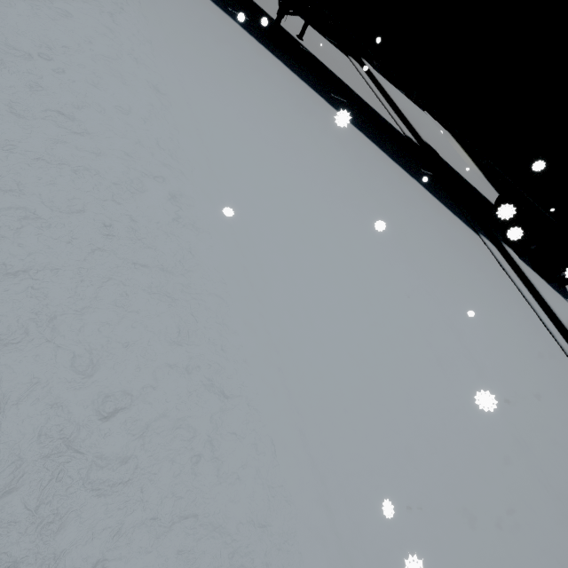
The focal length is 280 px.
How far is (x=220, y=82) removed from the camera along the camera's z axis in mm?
5559

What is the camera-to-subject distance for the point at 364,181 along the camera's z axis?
650cm

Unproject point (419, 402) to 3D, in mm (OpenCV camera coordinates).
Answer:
(1812, 1586, 3803)

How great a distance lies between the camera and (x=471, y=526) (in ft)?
10.6

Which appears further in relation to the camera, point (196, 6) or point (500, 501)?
point (196, 6)

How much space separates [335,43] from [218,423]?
15.1 meters

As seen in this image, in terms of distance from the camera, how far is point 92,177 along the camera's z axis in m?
2.98

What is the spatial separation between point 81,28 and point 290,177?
368 cm

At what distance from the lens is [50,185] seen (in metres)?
2.71

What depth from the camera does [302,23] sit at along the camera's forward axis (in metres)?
11.0

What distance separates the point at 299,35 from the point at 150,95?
7.72 m

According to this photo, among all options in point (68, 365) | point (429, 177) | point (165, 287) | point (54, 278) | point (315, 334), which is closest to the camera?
point (68, 365)

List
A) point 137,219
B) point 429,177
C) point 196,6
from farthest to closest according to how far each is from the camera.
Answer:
point 429,177, point 196,6, point 137,219

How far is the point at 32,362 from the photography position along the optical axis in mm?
1993

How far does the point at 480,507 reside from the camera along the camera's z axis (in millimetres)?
3416

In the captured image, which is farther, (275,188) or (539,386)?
(539,386)

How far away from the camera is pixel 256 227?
13.1 feet

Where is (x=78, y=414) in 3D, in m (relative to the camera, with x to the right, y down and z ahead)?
(-1.43, 0.91, 1.98)

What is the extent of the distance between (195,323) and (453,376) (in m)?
4.03

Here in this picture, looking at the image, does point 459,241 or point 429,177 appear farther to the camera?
point 429,177

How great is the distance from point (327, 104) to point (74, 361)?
8442 mm

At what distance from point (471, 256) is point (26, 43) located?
9.22m

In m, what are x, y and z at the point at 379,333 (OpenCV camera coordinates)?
(1.38, 0.71, 4.10)
